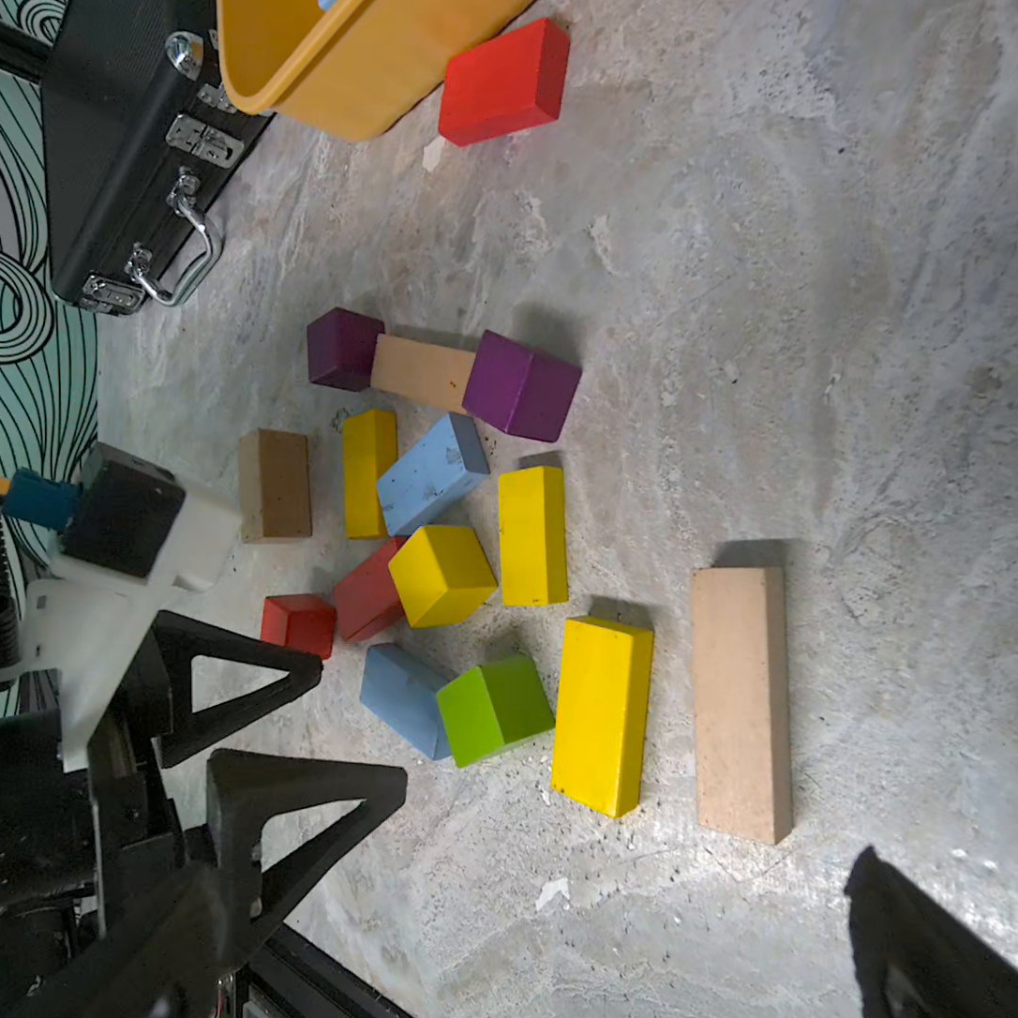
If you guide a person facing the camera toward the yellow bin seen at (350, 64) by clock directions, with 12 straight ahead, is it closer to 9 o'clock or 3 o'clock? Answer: 3 o'clock
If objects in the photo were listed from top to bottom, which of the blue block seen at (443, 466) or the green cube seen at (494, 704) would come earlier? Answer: the blue block
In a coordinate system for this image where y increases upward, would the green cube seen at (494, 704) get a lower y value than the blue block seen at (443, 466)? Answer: yes
